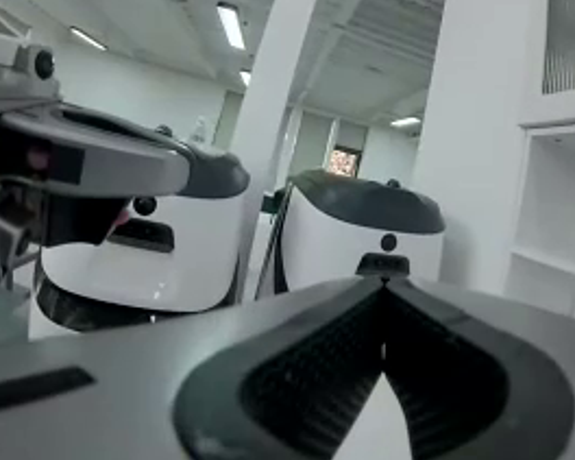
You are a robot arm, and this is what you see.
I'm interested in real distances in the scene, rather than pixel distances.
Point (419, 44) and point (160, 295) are 317 centimetres apart.
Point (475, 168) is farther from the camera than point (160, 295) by 24 centimetres.
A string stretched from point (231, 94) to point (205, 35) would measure 228 centimetres.
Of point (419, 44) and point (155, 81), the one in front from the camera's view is point (419, 44).
